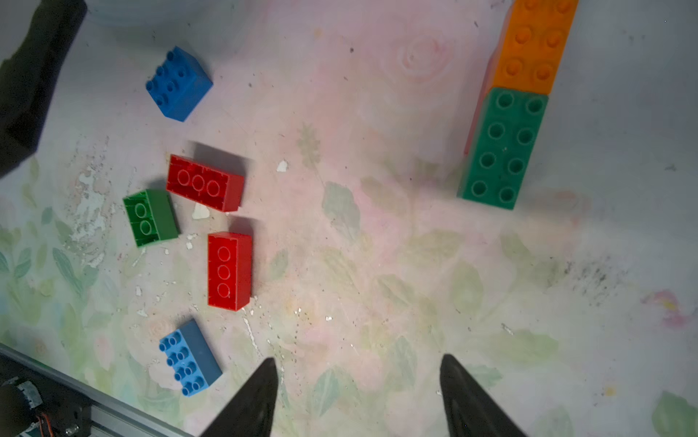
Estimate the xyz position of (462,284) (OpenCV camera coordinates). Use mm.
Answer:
(91, 45, 203)

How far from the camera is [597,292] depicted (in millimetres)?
182

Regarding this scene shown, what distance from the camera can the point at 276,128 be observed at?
0.23 m

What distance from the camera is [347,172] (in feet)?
0.70

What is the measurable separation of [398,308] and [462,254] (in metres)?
0.07

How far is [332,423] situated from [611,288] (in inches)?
10.25

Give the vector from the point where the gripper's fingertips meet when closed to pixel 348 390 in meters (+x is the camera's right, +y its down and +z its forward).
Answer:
(-0.005, 0.096, 0.140)

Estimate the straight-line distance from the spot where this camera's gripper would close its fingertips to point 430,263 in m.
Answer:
0.13

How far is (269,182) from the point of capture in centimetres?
23.2

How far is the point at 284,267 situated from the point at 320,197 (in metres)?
0.07

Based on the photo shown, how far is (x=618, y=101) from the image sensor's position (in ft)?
0.55

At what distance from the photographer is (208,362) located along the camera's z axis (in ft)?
0.85

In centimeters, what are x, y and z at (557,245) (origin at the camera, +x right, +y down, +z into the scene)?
(15.4, 1.4, 18.5)

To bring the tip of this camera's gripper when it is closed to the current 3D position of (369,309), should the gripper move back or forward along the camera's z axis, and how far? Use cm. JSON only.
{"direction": "forward", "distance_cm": 12.7}

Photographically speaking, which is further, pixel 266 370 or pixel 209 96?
pixel 209 96

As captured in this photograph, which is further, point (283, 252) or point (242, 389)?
point (283, 252)

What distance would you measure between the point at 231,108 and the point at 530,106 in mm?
241

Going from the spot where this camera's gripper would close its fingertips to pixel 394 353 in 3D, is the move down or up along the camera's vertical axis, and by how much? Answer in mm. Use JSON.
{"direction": "down", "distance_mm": 56}

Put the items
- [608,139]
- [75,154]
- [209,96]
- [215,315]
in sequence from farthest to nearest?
[75,154], [215,315], [209,96], [608,139]

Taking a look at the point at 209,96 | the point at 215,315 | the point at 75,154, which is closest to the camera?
the point at 209,96

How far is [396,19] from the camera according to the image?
19.3cm

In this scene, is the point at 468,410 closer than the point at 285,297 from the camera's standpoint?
Yes

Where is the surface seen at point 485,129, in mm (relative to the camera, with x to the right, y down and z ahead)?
(82, -56, 152)

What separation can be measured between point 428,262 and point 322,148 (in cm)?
13.0

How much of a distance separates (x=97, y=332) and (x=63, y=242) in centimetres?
11.0

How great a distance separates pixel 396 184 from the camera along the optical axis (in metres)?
0.21

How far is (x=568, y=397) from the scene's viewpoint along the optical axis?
19.4cm
